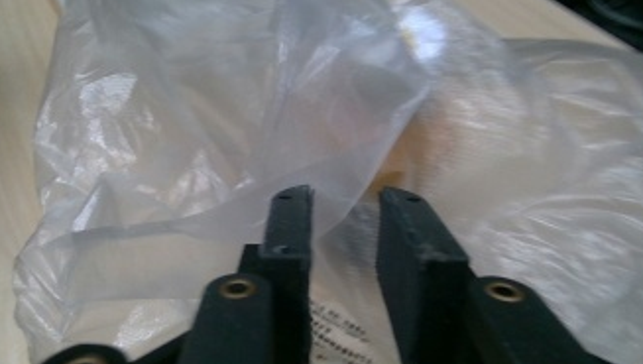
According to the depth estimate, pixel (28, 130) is 329 mm from the camera.
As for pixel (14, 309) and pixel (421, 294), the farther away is pixel (14, 309).
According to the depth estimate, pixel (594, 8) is 1396 mm from the camera.
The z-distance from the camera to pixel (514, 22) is 423 mm.
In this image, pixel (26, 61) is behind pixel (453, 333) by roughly 301 mm.
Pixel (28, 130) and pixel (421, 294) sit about 364 mm from each other.
